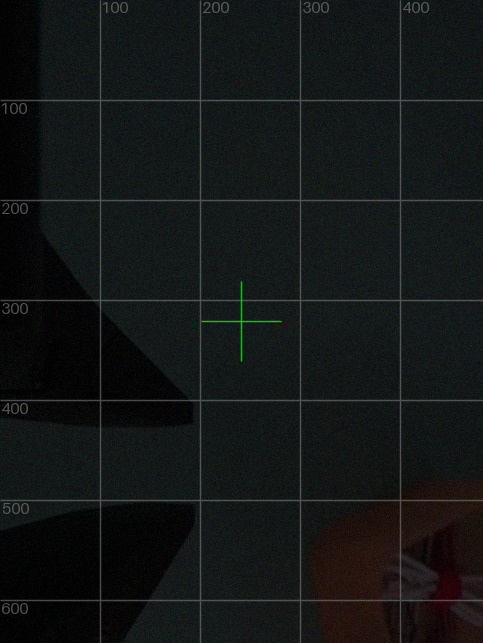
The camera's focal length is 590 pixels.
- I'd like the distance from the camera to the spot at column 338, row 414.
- 32 cm.
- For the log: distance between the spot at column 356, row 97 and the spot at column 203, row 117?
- 9 cm.
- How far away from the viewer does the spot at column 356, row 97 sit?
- 34 cm.
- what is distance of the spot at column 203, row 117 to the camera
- 29 cm.
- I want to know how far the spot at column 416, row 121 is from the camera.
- 36 cm.
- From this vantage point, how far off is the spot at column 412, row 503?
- 30 cm.
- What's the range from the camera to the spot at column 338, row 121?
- 33 cm.
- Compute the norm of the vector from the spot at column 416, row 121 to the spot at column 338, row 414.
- 18 cm.
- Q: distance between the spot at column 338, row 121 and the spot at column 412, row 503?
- 21 cm.
